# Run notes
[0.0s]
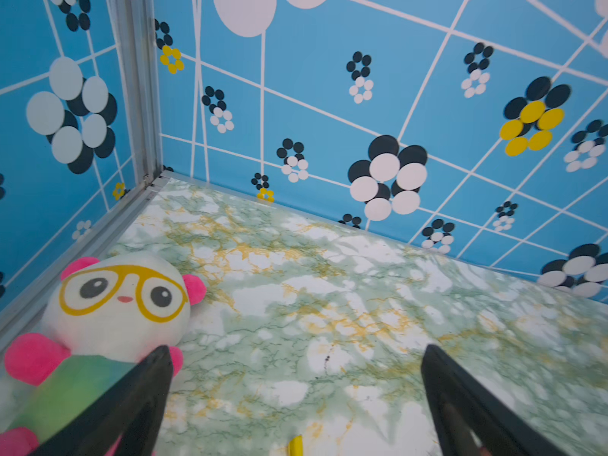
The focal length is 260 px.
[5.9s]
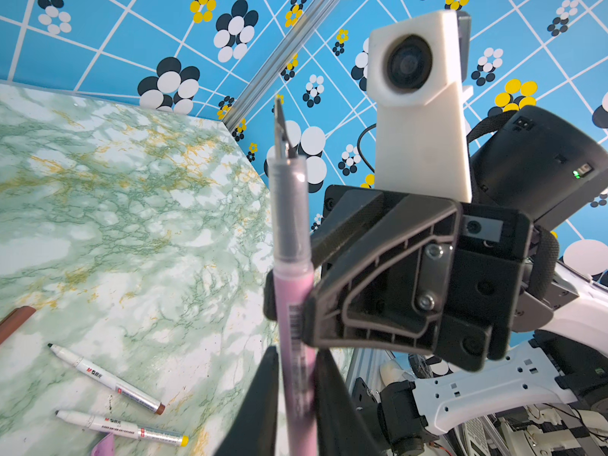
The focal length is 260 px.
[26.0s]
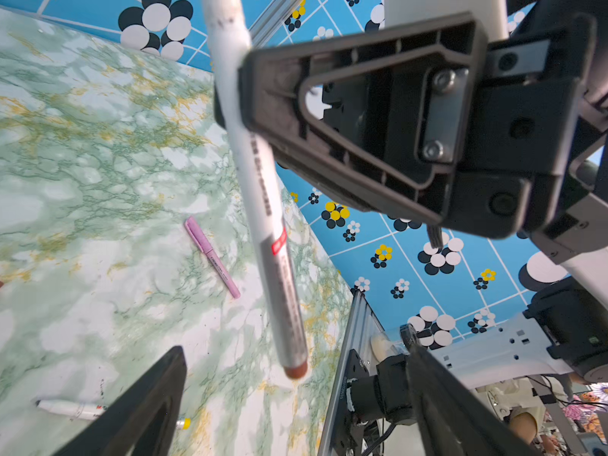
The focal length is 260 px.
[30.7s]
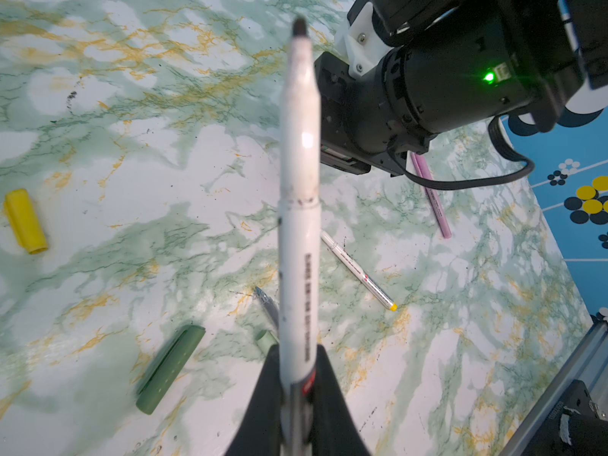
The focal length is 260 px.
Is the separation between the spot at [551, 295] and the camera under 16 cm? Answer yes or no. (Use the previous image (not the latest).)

No.

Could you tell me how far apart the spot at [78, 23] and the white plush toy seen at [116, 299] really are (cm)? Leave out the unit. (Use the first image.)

31.0

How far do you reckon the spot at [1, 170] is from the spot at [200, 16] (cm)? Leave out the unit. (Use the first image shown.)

30.3

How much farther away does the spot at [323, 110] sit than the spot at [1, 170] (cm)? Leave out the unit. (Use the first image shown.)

18.0

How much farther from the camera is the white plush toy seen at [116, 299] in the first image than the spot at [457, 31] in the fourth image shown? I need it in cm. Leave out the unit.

10.9

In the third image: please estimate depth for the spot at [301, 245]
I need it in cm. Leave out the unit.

63.7

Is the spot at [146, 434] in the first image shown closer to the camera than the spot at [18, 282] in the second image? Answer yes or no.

Yes.

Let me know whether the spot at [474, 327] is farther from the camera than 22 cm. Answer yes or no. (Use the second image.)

No.

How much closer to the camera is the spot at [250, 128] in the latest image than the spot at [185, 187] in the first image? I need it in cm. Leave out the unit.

19.9

